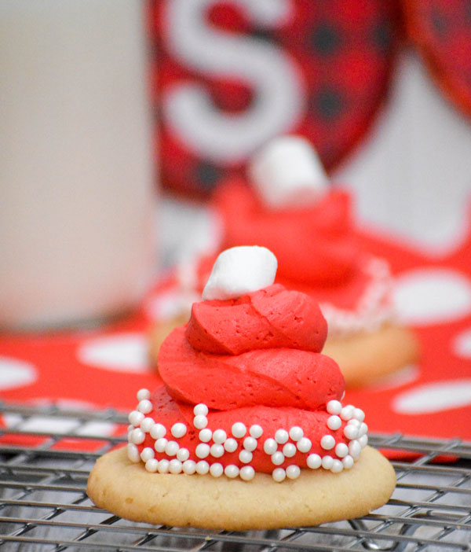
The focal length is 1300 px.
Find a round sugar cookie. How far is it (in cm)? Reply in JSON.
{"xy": [240, 494], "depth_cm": 23.2}
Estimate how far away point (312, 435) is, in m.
0.238
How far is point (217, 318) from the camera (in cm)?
24.6
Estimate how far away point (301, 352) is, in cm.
24.7
